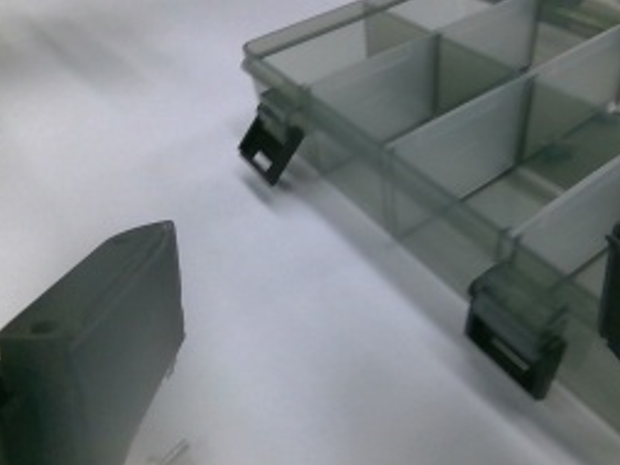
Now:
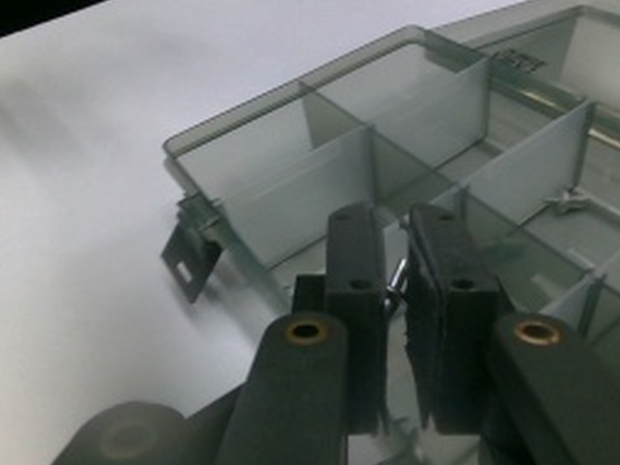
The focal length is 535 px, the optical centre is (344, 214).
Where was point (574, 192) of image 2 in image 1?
[619, 105]
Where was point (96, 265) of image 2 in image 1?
[168, 164]
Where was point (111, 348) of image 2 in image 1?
[193, 227]
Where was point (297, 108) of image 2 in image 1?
[359, 29]
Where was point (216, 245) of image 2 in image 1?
[299, 131]
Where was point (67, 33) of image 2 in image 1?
out of view
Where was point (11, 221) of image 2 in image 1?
[77, 130]
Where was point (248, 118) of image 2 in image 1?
[318, 31]
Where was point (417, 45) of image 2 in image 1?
out of view
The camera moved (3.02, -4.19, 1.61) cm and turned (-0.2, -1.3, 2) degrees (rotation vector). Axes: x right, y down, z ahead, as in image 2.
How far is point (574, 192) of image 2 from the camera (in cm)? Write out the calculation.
In image 1: (619, 105)
Lens distortion: small
Without the rotation = (619, 105) rotated by (0.2, 1.3, -2) degrees = (631, 92)
Disparity in y = 92 − 192 = -100 px
Pixels from centre = 92 − 214 = -122 px
Depth = (focal length × move down − pixels from centre × move ahead) ÷ disparity = (535 × (-4.19) − (-122) × 1.61) ÷ (-100) = (-2241.65 − (-196.42)) ÷ (-100) = -2045.23 ÷ (-100) = 20.5 cm
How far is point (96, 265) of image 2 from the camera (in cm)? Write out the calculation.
In image 1: (168, 164)
Lens distortion: small
Without the rotation = (168, 164) rotated by (0.2, 1.3, -2) degrees = (180, 168)
Disparity in y = 168 − 265 = -97 px
Pixels from centre = 168 − 214 = -46 px
Depth = (focal length × move down − pixels from centre × move ahead) ÷ disparity = (535 × (-4.19) − (-46) × 1.61) ÷ (-97) = (-2241.65 − (-74.06)) ÷ (-97) = -2167.59 ÷ (-97) = 22.3 cm
